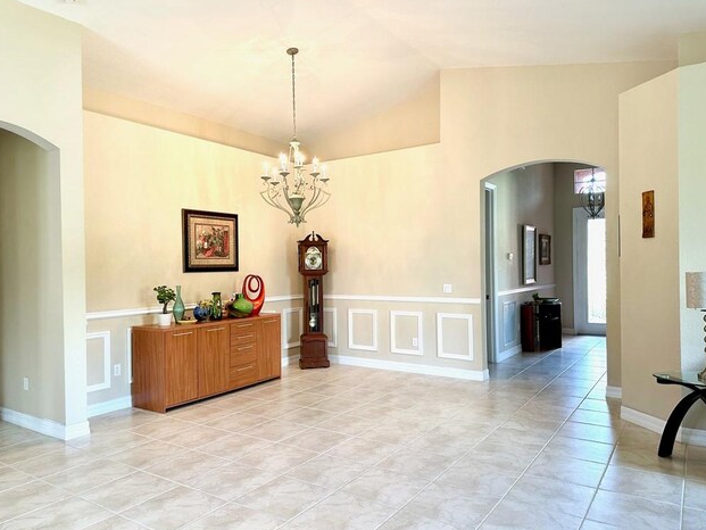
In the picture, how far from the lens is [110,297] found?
15.9 feet

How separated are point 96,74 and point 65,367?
284 cm

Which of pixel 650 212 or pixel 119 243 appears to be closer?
pixel 650 212

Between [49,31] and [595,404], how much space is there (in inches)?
230

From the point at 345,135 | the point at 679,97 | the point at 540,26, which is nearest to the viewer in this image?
the point at 679,97

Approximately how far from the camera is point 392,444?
3.83 m

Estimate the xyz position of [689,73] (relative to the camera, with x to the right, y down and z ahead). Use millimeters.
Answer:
(2548, -1451, 3688)

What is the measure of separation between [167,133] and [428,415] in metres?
4.07

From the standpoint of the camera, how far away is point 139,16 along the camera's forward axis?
4037 mm

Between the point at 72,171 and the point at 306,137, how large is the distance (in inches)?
155

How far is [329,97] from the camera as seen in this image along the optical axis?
623cm

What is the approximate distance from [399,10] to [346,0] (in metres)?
0.50

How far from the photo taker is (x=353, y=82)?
19.5 ft

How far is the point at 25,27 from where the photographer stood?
3700 millimetres

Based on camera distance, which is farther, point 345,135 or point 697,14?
point 345,135

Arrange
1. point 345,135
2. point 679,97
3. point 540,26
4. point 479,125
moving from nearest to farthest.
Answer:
point 679,97
point 540,26
point 479,125
point 345,135

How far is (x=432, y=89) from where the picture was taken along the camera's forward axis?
6.47 m

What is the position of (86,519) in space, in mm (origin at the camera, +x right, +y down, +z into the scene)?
(-1494, 1427, 2733)

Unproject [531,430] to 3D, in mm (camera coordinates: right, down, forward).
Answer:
(1498, 1388, 4088)

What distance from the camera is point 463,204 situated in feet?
19.6

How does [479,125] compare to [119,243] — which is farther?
[479,125]

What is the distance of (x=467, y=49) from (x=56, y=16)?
3.85 m

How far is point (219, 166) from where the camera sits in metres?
6.00
